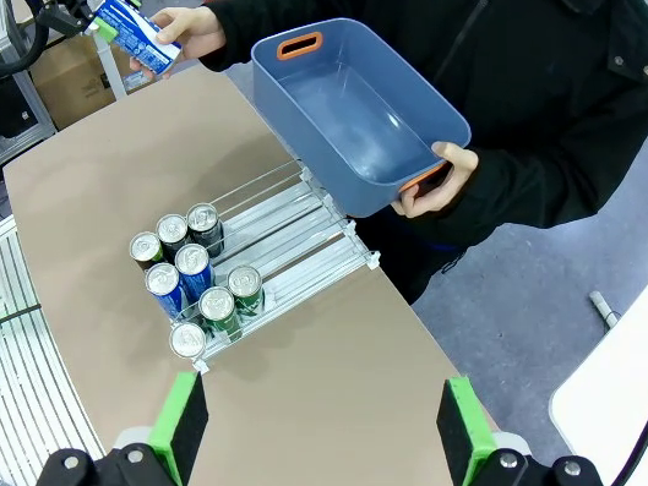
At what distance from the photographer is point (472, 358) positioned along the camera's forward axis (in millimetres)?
1689

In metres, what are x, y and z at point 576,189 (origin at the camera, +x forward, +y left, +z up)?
(0.599, -0.389, 0.087)

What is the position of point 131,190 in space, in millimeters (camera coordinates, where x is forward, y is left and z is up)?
(848, 397, 112)

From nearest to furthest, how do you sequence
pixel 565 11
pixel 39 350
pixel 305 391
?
1. pixel 565 11
2. pixel 305 391
3. pixel 39 350

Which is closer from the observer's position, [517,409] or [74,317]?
[74,317]

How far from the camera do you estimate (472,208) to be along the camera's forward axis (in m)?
0.565

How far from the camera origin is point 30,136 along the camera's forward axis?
175.3 centimetres

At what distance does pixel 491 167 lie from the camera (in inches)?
21.52

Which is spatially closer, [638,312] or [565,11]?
[565,11]

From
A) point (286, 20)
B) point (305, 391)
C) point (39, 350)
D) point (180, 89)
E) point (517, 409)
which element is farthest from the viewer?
point (517, 409)

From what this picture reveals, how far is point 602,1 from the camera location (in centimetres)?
44.3

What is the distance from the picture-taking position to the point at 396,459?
0.664 metres

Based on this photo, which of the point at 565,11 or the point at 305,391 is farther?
the point at 305,391

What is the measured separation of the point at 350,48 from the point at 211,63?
0.222 meters

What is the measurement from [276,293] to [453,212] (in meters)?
0.351

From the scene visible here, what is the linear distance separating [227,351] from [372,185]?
0.401 m

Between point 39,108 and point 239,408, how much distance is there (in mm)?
1762

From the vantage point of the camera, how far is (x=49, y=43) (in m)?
1.707

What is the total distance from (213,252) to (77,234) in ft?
1.000

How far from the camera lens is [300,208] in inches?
33.62

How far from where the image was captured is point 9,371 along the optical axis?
2.539 ft

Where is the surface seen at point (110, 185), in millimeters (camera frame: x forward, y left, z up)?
(850, 449, 126)

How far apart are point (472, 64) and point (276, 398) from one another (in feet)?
2.004
